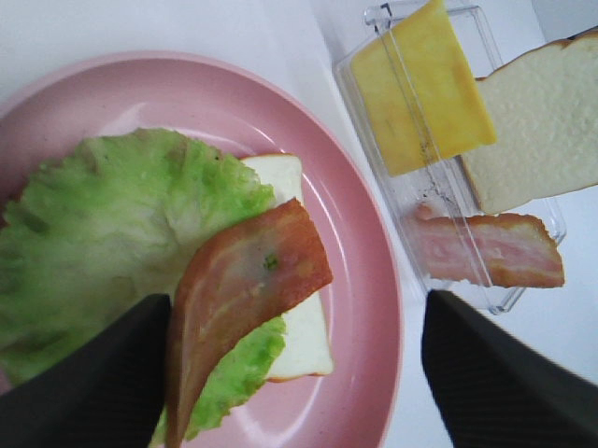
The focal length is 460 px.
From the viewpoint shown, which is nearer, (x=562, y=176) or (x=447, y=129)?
(x=447, y=129)

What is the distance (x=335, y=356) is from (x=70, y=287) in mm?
144

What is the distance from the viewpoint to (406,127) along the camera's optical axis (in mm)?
274

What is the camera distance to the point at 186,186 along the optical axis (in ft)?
0.606

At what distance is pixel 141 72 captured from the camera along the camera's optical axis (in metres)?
0.183

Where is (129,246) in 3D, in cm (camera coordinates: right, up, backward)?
(-6.1, -1.6, -16.8)

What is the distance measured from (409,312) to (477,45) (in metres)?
0.210

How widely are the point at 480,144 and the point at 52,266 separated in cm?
20.6

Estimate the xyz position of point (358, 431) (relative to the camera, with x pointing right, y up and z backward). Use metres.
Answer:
(0.030, -0.112, -0.229)

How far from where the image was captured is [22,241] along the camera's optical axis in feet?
0.477

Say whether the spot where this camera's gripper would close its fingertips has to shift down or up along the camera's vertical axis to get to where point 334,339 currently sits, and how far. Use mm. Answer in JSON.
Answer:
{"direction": "down", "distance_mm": 41}

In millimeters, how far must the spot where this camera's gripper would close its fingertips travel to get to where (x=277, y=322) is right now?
82

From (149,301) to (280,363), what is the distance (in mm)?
108

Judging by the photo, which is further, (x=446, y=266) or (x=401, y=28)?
(x=446, y=266)

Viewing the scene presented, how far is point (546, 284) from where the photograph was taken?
0.793 feet

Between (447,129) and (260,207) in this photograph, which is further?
(447,129)

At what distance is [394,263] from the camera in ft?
0.809

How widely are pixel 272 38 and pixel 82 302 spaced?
18.3 centimetres

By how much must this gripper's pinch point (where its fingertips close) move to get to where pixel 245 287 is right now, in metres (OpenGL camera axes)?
(-0.019, 0.001, -0.050)

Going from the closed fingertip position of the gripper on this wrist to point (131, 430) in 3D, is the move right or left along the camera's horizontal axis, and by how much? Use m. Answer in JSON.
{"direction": "left", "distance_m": 0.033}

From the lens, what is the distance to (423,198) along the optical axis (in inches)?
11.31

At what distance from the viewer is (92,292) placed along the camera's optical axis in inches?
6.07

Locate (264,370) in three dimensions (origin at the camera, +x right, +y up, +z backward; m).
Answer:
(-0.014, -0.070, -0.195)

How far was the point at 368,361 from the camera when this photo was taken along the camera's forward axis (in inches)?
9.66

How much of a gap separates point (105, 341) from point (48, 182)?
83 millimetres

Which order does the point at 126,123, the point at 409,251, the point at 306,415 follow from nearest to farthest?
the point at 126,123, the point at 306,415, the point at 409,251

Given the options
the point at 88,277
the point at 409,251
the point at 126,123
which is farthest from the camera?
the point at 409,251
